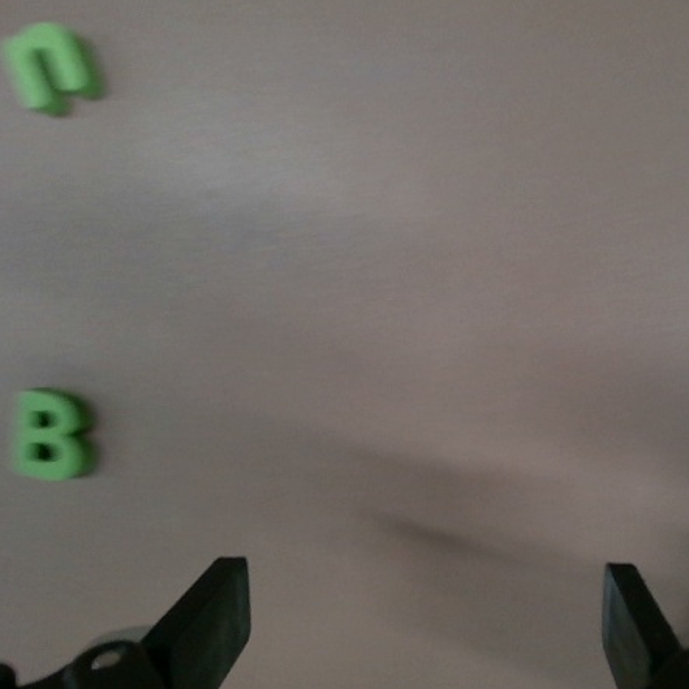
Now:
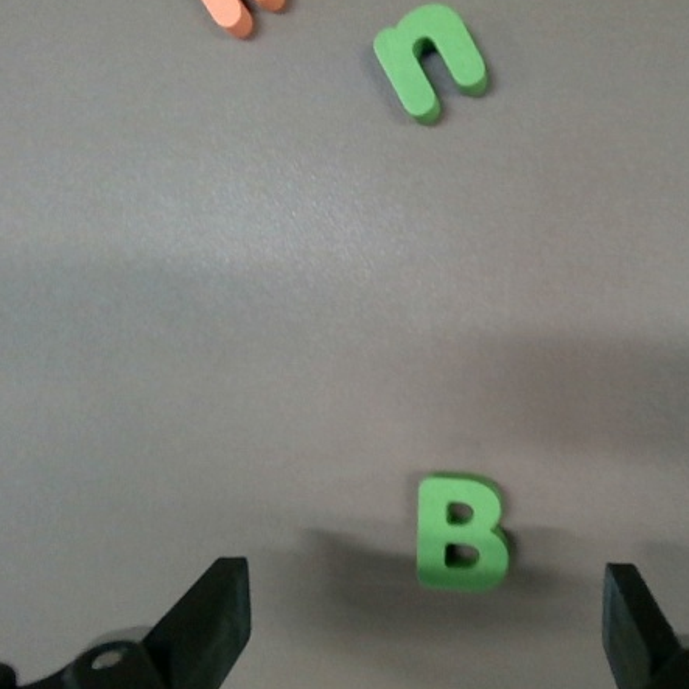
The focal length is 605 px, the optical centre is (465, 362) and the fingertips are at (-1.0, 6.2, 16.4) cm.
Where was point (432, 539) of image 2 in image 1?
[22, 437]
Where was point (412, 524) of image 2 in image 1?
[6, 423]
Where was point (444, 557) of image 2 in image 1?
[31, 451]
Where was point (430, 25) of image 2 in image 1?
[46, 40]
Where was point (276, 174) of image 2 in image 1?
out of view
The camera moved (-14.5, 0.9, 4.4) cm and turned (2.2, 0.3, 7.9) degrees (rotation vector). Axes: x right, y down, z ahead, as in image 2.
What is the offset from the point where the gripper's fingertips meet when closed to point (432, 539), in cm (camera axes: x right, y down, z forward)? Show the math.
Same point in image 1: (22, 437)
Lens distortion: small
Without the rotation = (22, 437) rotated by (-2.2, -0.3, -7.9) degrees = (30, 522)
Disparity in x = 30 - 432 = -402 px
Pixels from centre = 30 - 465 = -435 px
Depth = (focal length × move right - pixels from centre × move ahead) / disparity = (605 × (-14.5) - (-435) × 4.4) / (-402) = (-8772.5 - (-1914)) / (-402) = -6858.5 / (-402) = 17.1 cm
Right of the camera = (x - centre x) × depth / focal length = (432 - 465) × 17.1 / 605 = -0.9 cm
Down from the camera = (y - centre y) × depth / focal length = (539 - 362) × 17.1 / 605 = 5.0 cm
Offset = (right, down, depth) - fingertips = (-0.9, 5.0, 17.1) - (-1.0, 6.2, 16.4) = (0.1, -1.2, 0.7) cm
If I closed now, would that point be between the fingertips? maybe
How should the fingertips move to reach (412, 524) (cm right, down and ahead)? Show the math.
Same point in image 1: (6, 423)
Lens distortion: small
Without the rotation = (6, 423) rotated by (-2.2, -0.3, -7.9) degrees = (12, 510)
Disparity in x = 12 - 412 = -400 px
Pixels from centre = 12 - 465 = -453 px
Depth = (focal length × move right - pixels from centre × move ahead) / disparity = (605 × (-14.5) - (-453) × 4.4) / (-400) = (-8772.5 - (-1993.2)) / (-400) = -6779.3 / (-400) = 16.9 cm
Right of the camera = (x - centre x) × depth / focal length = (412 - 465) × 16.9 / 605 = -1.5 cm
Down from the camera = (y - centre y) × depth / focal length = (524 - 362) × 16.9 / 605 = 4.5 cm
Offset = (right, down, depth) - fingertips = (-1.5, 4.5, 16.9) - (-1.0, 6.2, 16.4) = (-0.5, -1.7, 0.5) cm
If I closed now, would that point be between the fingertips? maybe
